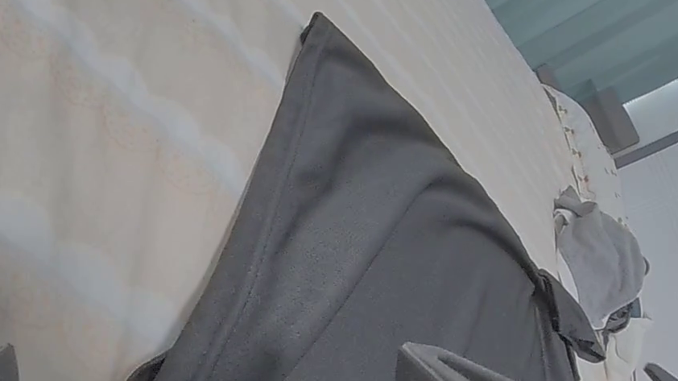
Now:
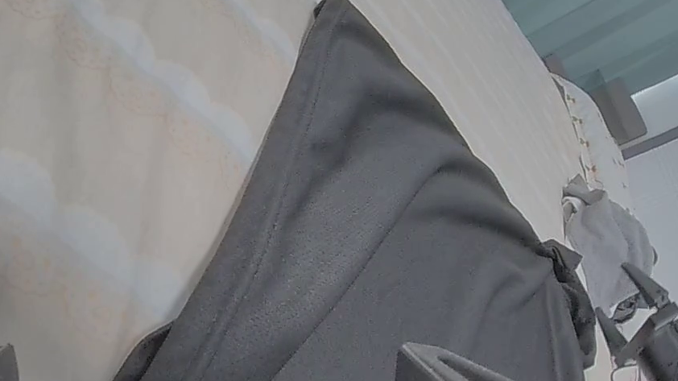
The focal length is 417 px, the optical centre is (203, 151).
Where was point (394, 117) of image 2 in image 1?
[382, 139]
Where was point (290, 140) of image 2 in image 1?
[278, 170]
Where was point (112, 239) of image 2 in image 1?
[107, 273]
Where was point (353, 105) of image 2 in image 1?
[339, 132]
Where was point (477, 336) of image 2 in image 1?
[466, 353]
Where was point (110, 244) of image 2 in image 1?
[105, 278]
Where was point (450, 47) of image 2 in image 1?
[440, 65]
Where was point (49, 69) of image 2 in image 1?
[45, 109]
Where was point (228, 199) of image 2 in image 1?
[218, 230]
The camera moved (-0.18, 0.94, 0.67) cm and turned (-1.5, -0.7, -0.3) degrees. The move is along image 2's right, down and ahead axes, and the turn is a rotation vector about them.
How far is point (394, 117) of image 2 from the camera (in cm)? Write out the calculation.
Same point in image 1: (382, 139)
Lens distortion: too large to triangulate
Depth by eye: about 26.5 cm
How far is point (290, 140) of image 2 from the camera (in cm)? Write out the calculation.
Same point in image 1: (278, 170)
Lens distortion: small
Without the rotation = (278, 170) rotated by (1.5, 0.7, 0.3) degrees = (283, 160)
Shift in y = 160 - 140 = 20 px
Pixels from centre = 160 - 151 = 9 px
Depth = (focal length * move down - pixels from centre * move ahead) / shift = (417 * 0.94 - 9 * 0.67) / 20 = (391.98 - 6.03) / 20 = 385.95 / 20 = 19.3 cm
